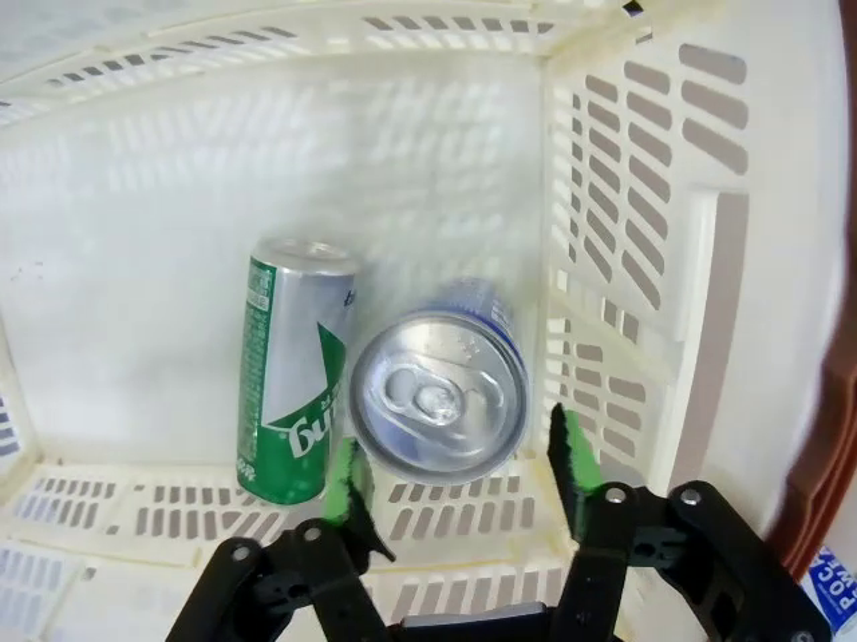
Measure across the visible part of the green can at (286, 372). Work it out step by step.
Physical size ~ 4.9 cm
Edges: (241, 368), (340, 377)
Size in the image = sqrt((340 - 241)**2 + (377 - 368)**2) = 99 px
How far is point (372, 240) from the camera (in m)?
0.248
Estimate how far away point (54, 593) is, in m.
0.166
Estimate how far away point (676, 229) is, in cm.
13.2
